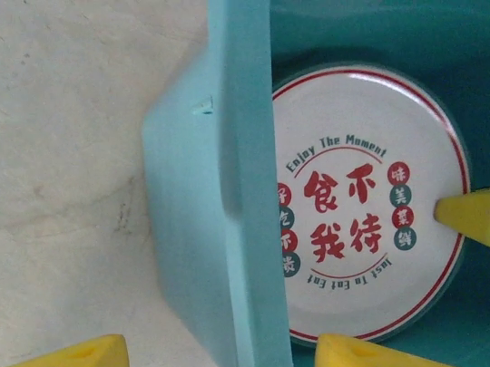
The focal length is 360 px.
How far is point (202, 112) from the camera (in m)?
0.12
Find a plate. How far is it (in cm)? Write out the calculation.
Position in the image: (370, 151)
Endpoints: (367, 66), (382, 338)
Span in pixels = √((382 - 367)² + (338 - 66)²) = 272 px
Physical span ≈ 17.6 cm
Depth = focal length · physical span / span in pixels = 360 · 17.6 / 272 = 23.3 cm
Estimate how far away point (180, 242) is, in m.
0.20
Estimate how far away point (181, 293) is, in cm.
22.3
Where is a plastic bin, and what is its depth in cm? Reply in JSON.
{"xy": [235, 255], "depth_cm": 10.3}
